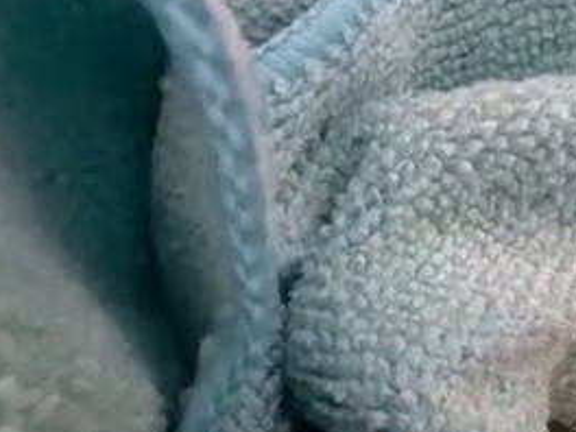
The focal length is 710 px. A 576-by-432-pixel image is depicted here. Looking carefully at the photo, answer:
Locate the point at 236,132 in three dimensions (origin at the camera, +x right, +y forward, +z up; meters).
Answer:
(-0.005, 0.080, 0.009)

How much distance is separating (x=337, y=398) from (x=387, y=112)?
1.43 inches

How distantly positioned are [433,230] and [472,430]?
0.024 metres

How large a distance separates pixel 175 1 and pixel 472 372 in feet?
0.166

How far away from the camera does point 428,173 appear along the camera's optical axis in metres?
0.084

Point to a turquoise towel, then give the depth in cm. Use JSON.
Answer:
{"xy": [520, 217], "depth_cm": 8.5}

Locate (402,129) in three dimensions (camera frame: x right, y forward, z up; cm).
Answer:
(1.4, 8.7, 1.0)

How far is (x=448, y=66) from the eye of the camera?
3.70 inches

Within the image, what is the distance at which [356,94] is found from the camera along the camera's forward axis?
0.302 feet

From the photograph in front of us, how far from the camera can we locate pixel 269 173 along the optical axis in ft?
0.276

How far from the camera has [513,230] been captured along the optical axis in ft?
0.277

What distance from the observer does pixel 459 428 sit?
73mm

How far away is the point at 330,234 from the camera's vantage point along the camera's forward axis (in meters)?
0.087

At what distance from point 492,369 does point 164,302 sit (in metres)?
0.042

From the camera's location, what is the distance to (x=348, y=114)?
0.092 meters
